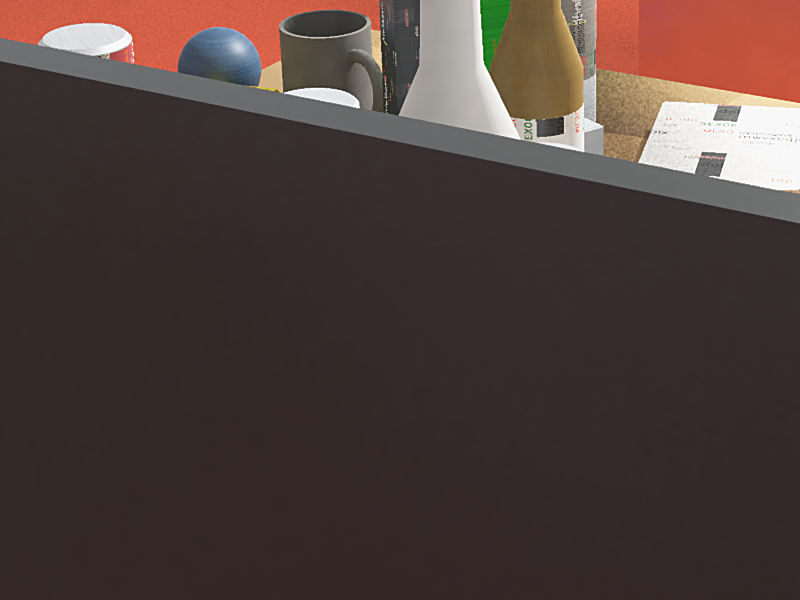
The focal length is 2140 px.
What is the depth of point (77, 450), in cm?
83.0
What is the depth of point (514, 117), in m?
1.35
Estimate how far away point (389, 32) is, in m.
1.45
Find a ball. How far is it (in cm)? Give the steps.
Location: (221, 57)
Opposite edges: (184, 46), (260, 61)
Span in pixels = sqrt((260 - 184)^2 + (61 - 46)^2) = 77 px
True span ≈ 6.1 cm
Distance = focal length * true span / span in pixels = 2140 * 6.1 / 77 = 169.5 cm
